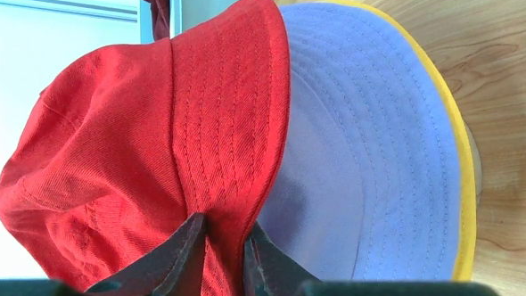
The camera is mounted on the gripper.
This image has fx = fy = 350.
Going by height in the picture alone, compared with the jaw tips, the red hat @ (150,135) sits higher.
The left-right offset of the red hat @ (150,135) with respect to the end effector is 0.032 m left.
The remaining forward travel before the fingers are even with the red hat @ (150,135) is 0.030 m.
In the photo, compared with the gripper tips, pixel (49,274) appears lower.
